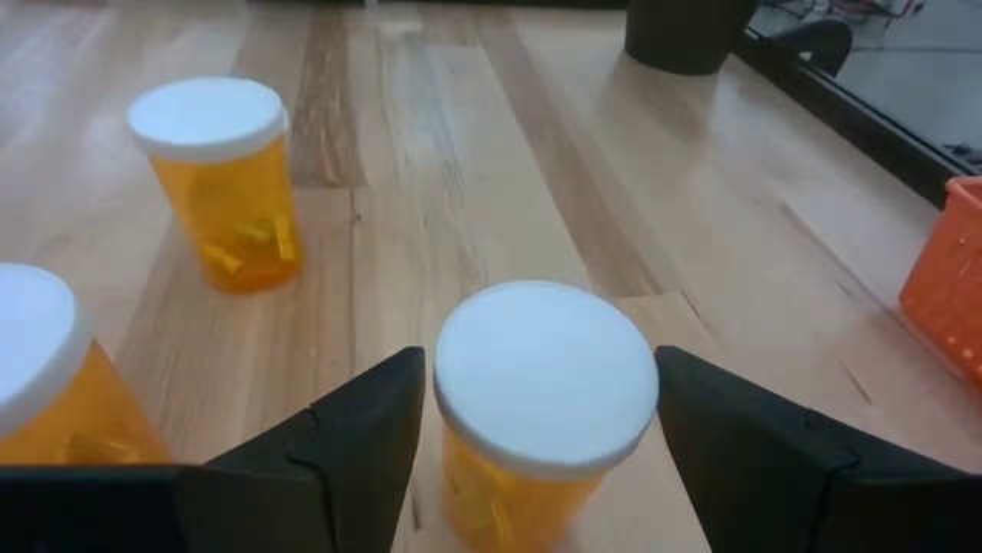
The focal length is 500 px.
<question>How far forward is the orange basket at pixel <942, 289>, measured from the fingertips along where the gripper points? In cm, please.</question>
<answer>about 8.6 cm</answer>
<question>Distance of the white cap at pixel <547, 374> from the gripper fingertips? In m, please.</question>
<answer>about 0.011 m</answer>
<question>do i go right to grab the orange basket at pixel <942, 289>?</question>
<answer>yes</answer>
